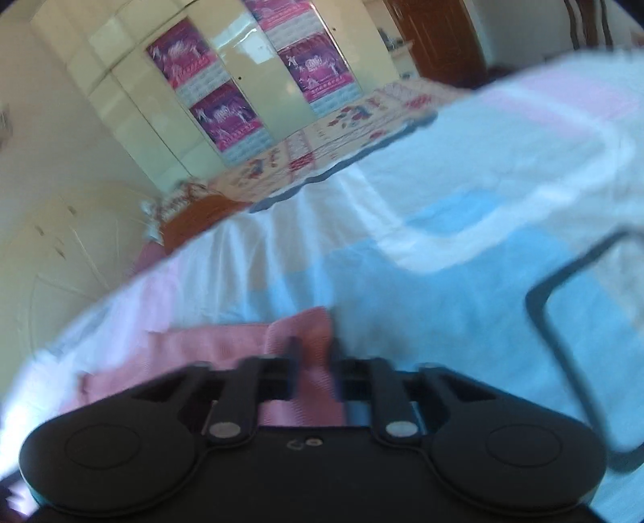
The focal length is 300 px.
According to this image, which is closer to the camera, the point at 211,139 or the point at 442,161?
the point at 442,161

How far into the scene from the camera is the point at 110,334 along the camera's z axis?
0.347 m

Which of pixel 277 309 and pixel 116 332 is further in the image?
pixel 116 332

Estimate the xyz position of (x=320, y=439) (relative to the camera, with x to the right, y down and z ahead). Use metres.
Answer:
(0.001, 0.034, 0.056)

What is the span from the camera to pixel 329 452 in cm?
5.1

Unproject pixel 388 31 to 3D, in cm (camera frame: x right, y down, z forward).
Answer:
(60.5, -204.2, 185.1)

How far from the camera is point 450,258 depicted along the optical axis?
16.3cm

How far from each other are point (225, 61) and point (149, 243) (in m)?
1.320

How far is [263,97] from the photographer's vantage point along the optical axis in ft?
5.933

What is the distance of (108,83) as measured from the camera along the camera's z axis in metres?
1.432

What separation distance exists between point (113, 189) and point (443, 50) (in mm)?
2927

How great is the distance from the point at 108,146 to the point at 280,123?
50.41 inches

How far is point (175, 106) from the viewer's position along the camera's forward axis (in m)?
1.712

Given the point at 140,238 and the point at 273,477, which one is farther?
the point at 140,238

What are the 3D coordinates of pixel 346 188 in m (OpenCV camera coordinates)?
(0.028, -0.079, 0.268)

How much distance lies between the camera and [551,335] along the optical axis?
0.104m

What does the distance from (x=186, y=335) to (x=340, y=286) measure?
0.138 m

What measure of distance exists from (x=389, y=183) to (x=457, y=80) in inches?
115.95

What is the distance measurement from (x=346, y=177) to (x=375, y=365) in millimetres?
225

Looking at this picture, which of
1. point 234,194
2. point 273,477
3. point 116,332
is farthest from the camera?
point 234,194

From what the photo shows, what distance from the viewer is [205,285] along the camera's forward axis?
0.282 m

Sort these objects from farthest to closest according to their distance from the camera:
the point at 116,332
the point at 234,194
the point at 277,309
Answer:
the point at 234,194
the point at 116,332
the point at 277,309

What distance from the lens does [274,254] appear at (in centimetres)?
25.5
